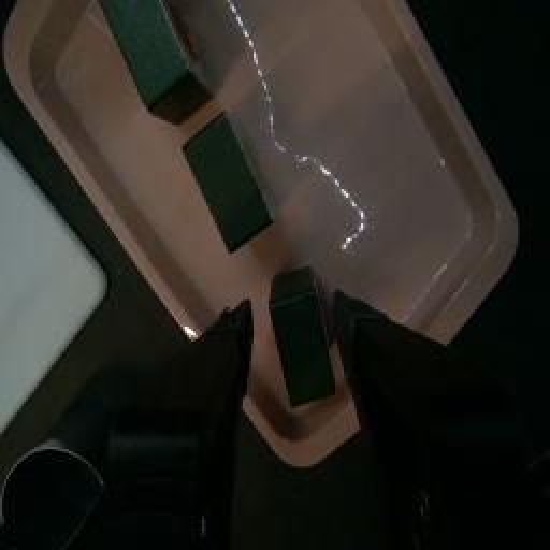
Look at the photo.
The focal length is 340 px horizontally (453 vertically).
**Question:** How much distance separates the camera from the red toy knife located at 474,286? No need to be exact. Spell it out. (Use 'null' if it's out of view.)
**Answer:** null

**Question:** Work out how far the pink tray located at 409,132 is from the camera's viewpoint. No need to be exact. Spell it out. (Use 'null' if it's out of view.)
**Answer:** sixteen centimetres

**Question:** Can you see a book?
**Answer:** no

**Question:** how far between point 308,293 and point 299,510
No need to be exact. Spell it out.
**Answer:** eleven centimetres

